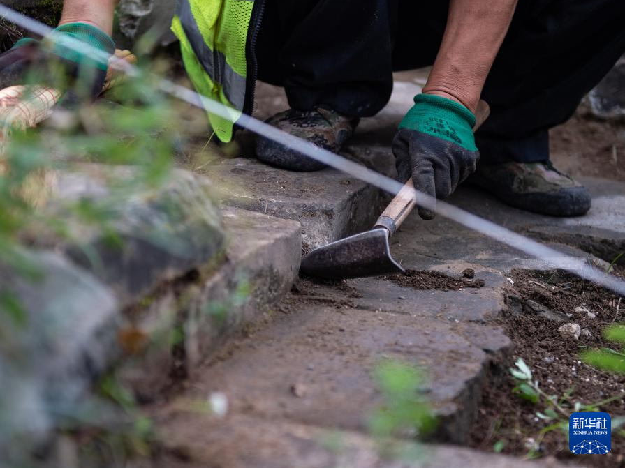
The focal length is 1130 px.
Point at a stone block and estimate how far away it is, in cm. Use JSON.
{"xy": [300, 198], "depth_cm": 223.1}
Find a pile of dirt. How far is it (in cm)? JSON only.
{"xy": [433, 280], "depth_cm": 211.5}
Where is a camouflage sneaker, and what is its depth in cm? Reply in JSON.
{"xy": [533, 188], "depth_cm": 259.9}
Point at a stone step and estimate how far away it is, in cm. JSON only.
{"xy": [353, 360], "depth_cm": 170.9}
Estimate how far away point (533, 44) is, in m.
2.468
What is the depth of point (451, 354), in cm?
176.3
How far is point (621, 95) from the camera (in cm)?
341.6
